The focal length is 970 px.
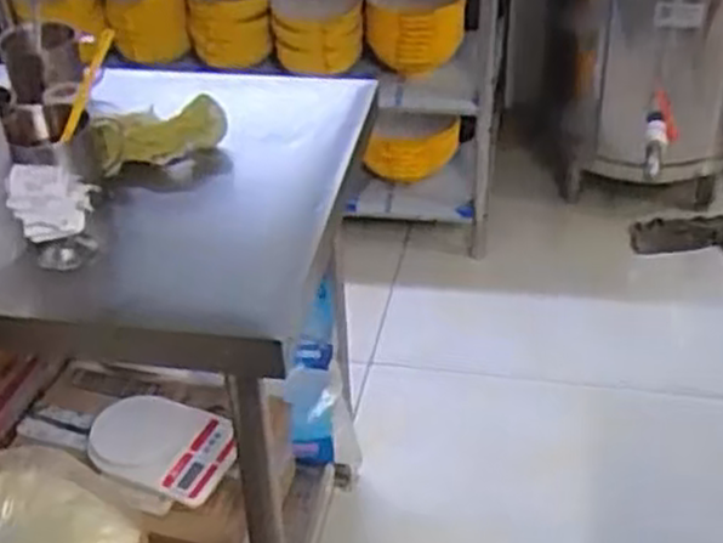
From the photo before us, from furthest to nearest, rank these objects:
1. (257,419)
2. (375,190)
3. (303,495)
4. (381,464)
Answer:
1. (375,190)
2. (381,464)
3. (303,495)
4. (257,419)

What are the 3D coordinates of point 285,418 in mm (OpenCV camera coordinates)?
(-117, 226, 1471)

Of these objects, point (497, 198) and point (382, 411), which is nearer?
point (382, 411)

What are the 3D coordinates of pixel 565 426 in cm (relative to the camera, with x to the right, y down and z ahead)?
(41.3, 31.5, 195.4)

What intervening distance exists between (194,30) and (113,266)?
3.791 ft

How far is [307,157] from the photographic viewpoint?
4.280 ft

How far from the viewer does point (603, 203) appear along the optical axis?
2.471 m

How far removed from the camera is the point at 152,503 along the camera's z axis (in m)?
1.353

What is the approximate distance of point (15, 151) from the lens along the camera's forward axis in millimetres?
1108

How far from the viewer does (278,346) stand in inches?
38.65

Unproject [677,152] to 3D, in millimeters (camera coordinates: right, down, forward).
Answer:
(702, -263, 2181)

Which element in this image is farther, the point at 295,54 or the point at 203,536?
the point at 295,54

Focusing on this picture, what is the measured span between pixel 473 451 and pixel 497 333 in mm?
283

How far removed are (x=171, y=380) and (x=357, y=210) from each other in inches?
34.25

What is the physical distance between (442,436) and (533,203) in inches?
30.40

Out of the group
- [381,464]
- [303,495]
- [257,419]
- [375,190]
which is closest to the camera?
[257,419]

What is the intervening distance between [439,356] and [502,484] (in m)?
0.303

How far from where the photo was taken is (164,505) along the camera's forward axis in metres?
1.344

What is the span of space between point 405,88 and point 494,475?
86.1cm

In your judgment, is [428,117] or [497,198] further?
[497,198]

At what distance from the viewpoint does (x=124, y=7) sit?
2091mm

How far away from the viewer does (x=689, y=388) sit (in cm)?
200.7

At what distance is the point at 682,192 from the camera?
2.551 m
